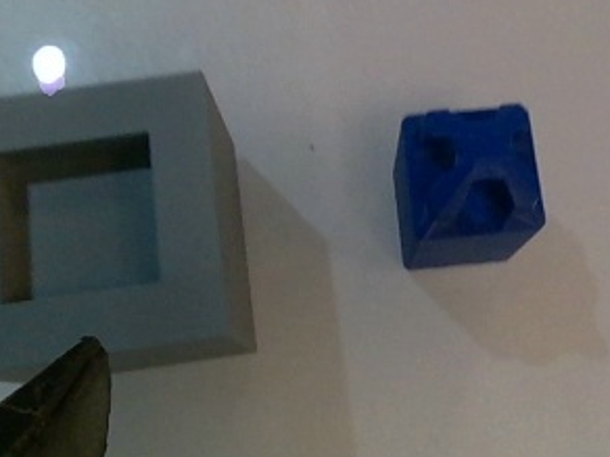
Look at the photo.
What's the 3D distance the spot at (134, 161) to the spot at (11, 201) (mm)? Number only.
40

the depth at the spot at (11, 201) (mm)? Number only.
276

What is the depth value of the spot at (134, 161) (mm)? Number only.
281

what is distance of the spot at (55, 278) to the camera
In mm, please. Number only.
275

The spot at (136, 149) is how far from the camera (mm)? Number only.
277

Give me the range from the camera to the spot at (128, 311). In mm, please. Number only.
261

What is the direct line distance between the spot at (128, 311) and the spot at (247, 259) (mm)? Number only.
85

